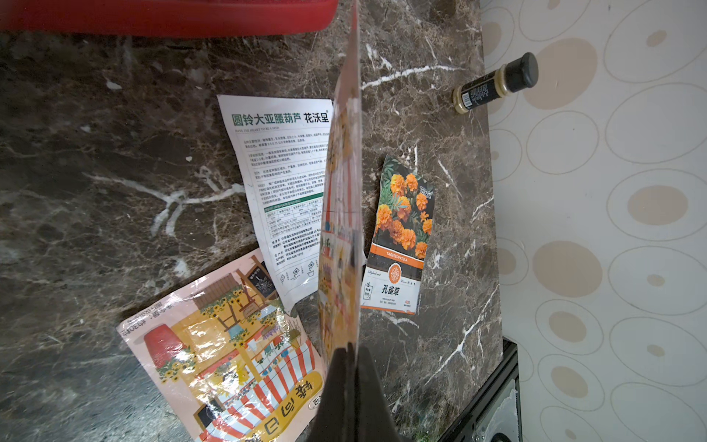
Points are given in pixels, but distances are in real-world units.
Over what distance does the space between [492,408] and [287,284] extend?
51.5 centimetres

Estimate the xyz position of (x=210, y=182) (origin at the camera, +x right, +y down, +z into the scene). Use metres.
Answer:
(-0.110, -0.029, 0.195)

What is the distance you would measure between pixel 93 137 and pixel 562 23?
2.124 feet

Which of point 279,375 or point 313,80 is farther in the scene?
point 313,80

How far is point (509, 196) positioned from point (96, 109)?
0.63 metres

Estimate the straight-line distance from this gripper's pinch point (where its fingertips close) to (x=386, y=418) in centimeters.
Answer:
3.5

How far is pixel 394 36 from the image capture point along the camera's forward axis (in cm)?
31.9

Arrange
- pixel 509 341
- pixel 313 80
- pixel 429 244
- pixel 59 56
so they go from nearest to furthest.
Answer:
pixel 59 56, pixel 313 80, pixel 429 244, pixel 509 341

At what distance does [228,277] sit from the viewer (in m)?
0.20

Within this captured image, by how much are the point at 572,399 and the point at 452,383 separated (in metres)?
0.31

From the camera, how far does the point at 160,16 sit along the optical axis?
151 millimetres

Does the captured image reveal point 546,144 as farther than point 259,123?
Yes

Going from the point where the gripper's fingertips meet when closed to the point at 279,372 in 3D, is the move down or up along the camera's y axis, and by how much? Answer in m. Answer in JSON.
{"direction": "down", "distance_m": 0.080}

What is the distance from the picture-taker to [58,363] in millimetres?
146

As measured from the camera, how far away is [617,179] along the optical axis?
1.324ft

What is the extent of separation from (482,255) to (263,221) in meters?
0.41

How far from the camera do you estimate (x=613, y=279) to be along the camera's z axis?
0.43 meters

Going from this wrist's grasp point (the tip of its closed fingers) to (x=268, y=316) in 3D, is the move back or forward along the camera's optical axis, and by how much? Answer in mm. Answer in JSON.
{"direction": "forward", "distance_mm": 126}

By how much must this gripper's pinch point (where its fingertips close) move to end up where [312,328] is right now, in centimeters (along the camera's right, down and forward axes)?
(-3.8, 5.2, 15.7)

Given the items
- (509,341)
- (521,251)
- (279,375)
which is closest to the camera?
(279,375)

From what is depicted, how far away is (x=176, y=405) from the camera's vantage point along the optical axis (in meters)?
0.18

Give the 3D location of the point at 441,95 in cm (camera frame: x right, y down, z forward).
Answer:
(14.0, -18.2, 38.1)

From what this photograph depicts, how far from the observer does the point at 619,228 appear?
411 millimetres

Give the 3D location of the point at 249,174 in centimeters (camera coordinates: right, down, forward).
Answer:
(-8.2, -3.6, 20.3)

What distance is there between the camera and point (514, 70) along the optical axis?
325mm

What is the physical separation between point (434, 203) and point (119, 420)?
1.216ft
